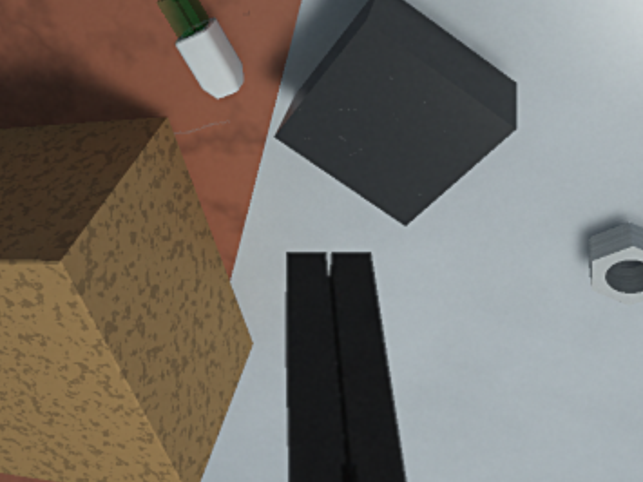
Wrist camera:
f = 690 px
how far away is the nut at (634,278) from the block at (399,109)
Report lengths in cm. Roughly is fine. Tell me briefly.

Straight line: 12 cm.

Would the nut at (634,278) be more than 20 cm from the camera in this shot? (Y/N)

Y

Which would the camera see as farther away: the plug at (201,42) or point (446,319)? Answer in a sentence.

The more distant is point (446,319).

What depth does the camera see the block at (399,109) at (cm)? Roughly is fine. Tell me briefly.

Estimated at 22 cm.

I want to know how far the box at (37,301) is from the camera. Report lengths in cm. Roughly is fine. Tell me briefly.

Around 23 cm.

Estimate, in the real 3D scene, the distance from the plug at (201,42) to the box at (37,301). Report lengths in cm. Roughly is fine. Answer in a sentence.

That's roughly 10 cm.

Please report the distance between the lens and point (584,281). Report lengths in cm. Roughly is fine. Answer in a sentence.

That's 29 cm.

